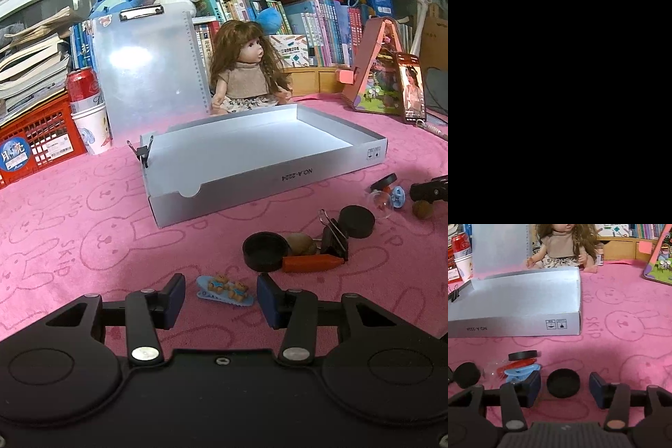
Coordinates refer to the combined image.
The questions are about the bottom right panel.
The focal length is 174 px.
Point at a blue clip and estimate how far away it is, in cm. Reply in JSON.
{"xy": [521, 373], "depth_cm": 17.2}
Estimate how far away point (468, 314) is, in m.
0.310
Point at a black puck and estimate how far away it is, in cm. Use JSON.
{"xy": [467, 375], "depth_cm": 17.3}
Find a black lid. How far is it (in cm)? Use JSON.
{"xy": [563, 386], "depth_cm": 16.1}
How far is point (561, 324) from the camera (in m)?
0.224
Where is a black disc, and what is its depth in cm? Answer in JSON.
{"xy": [522, 355], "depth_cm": 18.6}
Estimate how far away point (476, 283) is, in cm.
42.2
